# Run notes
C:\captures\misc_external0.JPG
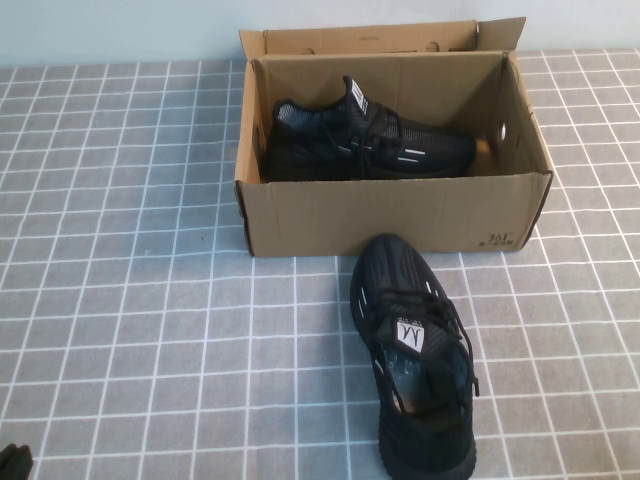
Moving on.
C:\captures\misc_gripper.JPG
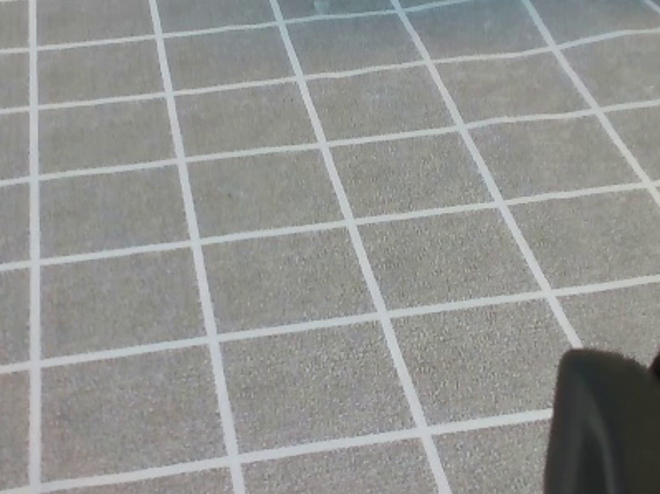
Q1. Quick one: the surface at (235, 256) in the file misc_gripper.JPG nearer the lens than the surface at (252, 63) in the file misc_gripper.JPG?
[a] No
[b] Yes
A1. [b] Yes

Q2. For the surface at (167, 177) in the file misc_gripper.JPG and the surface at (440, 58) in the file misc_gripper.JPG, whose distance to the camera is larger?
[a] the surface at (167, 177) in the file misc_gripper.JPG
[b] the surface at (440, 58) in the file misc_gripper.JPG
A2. [b] the surface at (440, 58) in the file misc_gripper.JPG

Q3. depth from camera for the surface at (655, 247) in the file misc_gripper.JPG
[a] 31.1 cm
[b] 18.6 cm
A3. [a] 31.1 cm

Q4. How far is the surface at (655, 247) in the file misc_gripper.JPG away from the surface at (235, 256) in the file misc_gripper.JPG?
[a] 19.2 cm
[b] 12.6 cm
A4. [b] 12.6 cm

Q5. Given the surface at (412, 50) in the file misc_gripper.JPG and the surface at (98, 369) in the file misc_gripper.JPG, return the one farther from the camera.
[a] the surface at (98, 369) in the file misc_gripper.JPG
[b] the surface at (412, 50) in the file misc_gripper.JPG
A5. [b] the surface at (412, 50) in the file misc_gripper.JPG

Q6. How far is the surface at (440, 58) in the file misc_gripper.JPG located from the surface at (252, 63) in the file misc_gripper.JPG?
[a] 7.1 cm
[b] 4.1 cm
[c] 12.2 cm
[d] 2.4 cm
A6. [a] 7.1 cm

